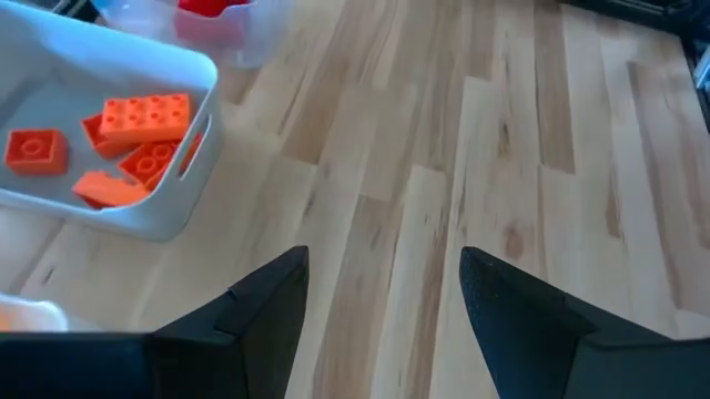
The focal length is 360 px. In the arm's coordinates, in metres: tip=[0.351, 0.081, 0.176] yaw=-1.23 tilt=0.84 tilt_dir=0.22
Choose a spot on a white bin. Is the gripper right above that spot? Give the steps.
White bin: at (74, 62)
Spot straight below the gripper: (340, 341)
Error right in the image ≈ -0.240 m
Error up in the image ≈ 0.220 m
Image right, in the arm's axes = (cos(yaw), sin(yaw)) = (cos(-1.23), sin(-1.23)) = (0.334, -0.942)
Image up, in the arm's axes = (-sin(yaw), cos(yaw)) = (0.942, 0.334)
Move = error right · image right + error up · image up = -0.240 · (0.334, -0.942) + 0.220 · (0.942, 0.334) = (0.127, 0.300) m
New position = tip + move = (0.351, 0.081) + (0.127, 0.300) = (0.478, 0.381) m
Length of the move = √(0.127² + 0.300²) = 0.326 m
Lined up (within 0.02 m)? 0.326 ≥ 0.02, so no
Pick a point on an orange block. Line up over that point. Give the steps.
Orange block: at (36, 150)
Spot straight below the gripper: (340, 341)
Error right in the image ≈ -0.253 m
Error up in the image ≈ 0.140 m
Image right, in the arm's axes = (cos(yaw), sin(yaw)) = (cos(-1.23), sin(-1.23)) = (0.334, -0.942)
Image up, in the arm's axes = (-sin(yaw), cos(yaw)) = (0.942, 0.334)
Move = error right · image right + error up · image up = -0.253 · (0.334, -0.942) + 0.140 · (0.942, 0.334) = (0.047, 0.285) m
New position = tip + move = (0.351, 0.081) + (0.047, 0.285) = (0.398, 0.366) m
Length of the move = √(0.047² + 0.285²) = 0.289 m
Lined up already (within 0.02 m)? 0.289 ≥ 0.02, so no
